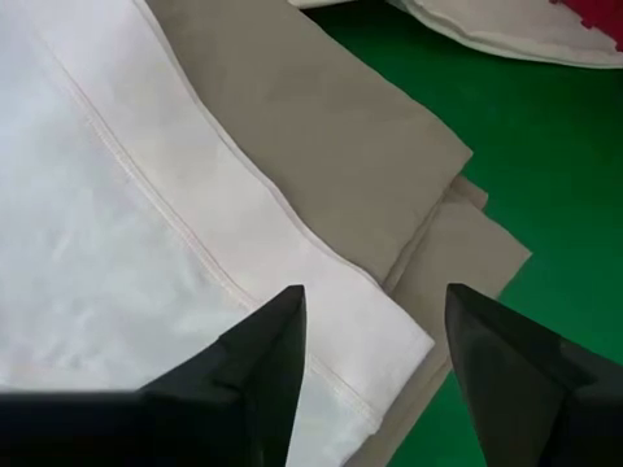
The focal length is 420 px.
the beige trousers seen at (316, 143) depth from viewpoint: 8.3 inches
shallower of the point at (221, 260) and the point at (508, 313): The point at (508, 313)
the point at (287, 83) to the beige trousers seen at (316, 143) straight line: 1.4 inches
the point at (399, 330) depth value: 7.3 inches
